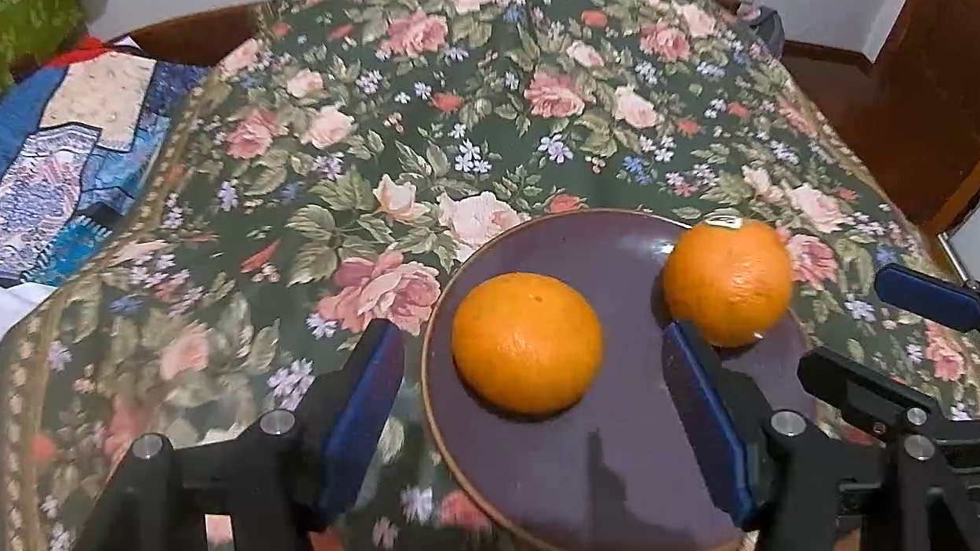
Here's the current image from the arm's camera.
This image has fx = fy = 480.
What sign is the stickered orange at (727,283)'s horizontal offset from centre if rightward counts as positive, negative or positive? positive
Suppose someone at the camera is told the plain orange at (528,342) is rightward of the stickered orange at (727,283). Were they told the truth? no
